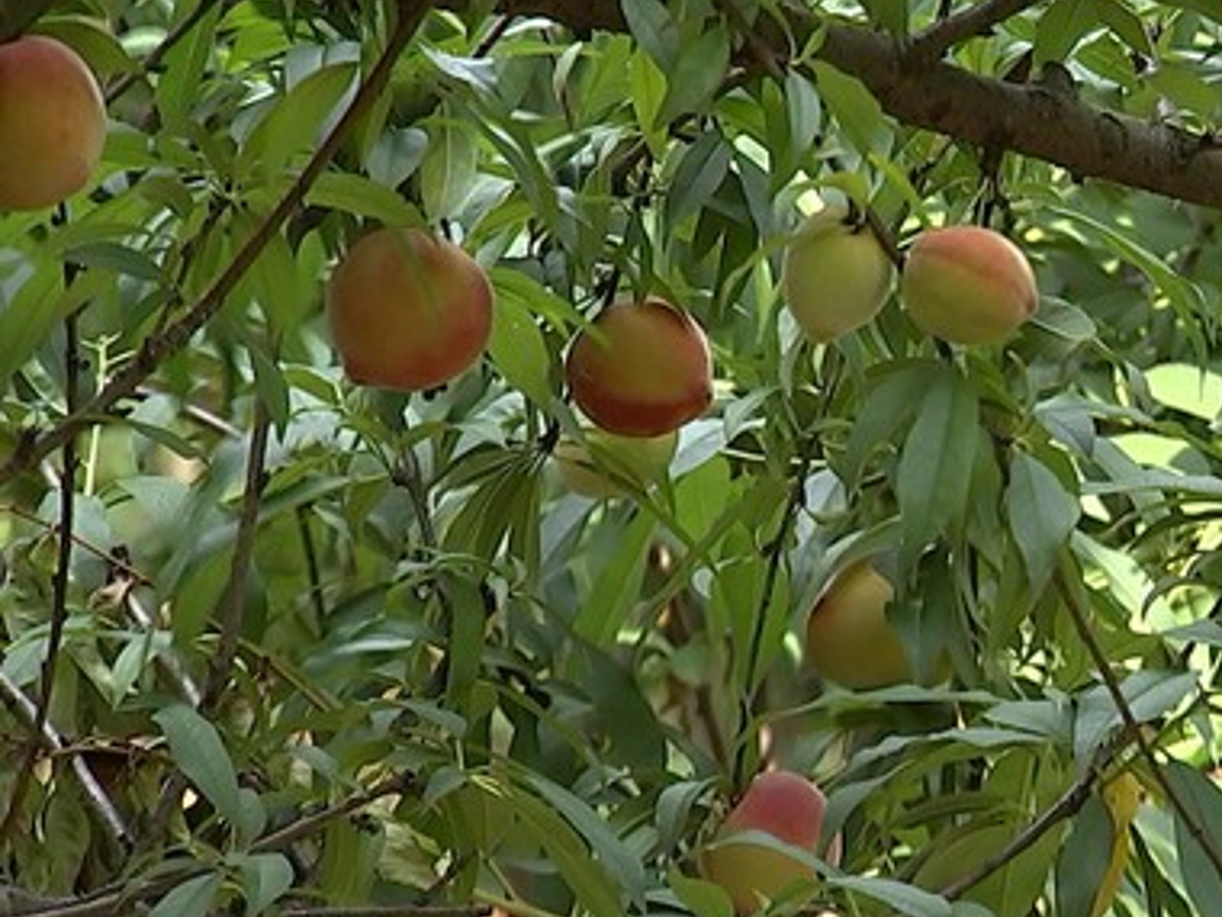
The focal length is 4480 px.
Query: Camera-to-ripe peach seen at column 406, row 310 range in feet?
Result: 5.5 feet, roughly.
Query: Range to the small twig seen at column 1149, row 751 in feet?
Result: I'd estimate 5.7 feet.
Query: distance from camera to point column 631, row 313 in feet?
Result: It's about 5.8 feet away.
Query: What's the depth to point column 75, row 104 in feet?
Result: Around 5.1 feet.
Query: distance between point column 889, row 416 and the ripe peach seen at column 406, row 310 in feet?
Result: Approximately 0.6 feet.
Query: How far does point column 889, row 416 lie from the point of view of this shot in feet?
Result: About 5.7 feet.
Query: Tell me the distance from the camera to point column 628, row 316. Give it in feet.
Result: Depth: 5.8 feet.
